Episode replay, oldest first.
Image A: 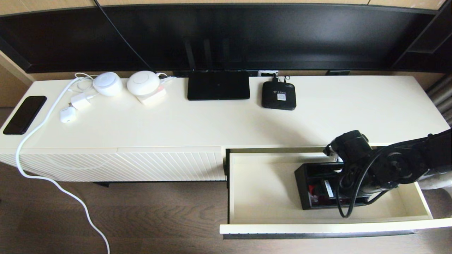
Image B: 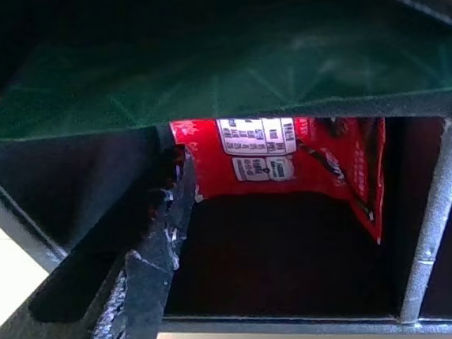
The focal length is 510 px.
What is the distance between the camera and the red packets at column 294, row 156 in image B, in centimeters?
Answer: 15.7 centimeters from the camera.
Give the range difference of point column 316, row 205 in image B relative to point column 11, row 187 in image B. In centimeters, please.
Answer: Point column 316, row 205 in image B sits 5.7 centimeters further back.
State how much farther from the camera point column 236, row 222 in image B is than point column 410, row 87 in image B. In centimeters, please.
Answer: Depth difference is 9.6 centimeters.
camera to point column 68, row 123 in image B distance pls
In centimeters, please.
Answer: Depth: 7.5 centimeters.
